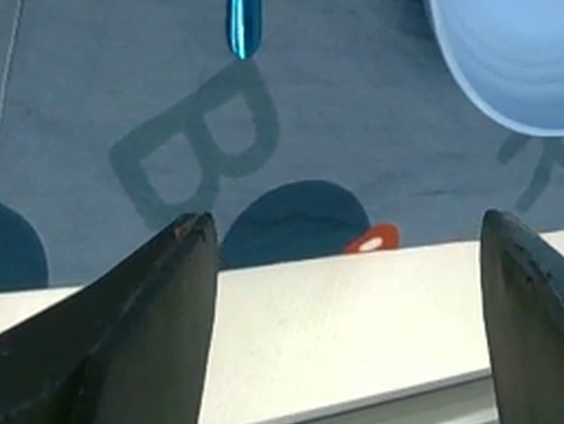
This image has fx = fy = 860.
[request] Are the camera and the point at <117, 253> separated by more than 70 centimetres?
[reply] no
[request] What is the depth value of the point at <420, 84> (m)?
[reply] 0.316 metres
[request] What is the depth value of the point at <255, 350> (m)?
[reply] 0.350 metres
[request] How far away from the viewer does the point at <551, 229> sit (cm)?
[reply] 41.1 centimetres
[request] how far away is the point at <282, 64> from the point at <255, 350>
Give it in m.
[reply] 0.125 metres
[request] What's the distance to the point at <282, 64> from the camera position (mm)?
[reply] 280 millimetres
